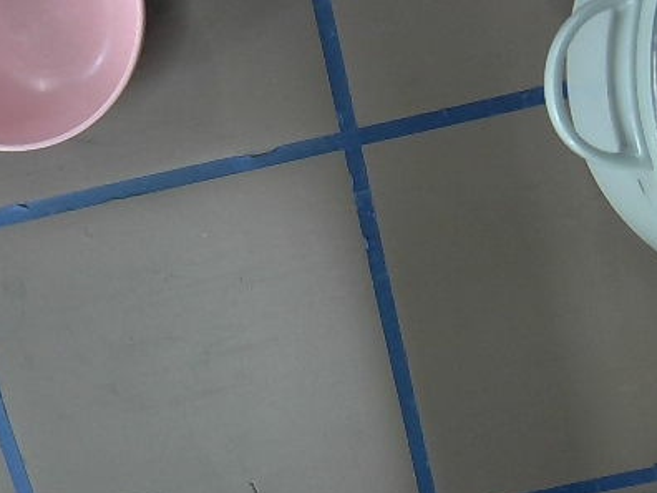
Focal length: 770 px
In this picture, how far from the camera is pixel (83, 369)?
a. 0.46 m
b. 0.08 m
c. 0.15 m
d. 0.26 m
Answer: a. 0.46 m
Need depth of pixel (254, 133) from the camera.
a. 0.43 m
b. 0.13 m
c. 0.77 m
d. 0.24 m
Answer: a. 0.43 m
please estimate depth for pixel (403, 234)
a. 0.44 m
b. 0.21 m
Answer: a. 0.44 m
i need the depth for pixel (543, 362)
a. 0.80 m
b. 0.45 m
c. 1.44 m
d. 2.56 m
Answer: b. 0.45 m
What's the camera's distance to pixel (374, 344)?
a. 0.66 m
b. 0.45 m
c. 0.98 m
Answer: b. 0.45 m
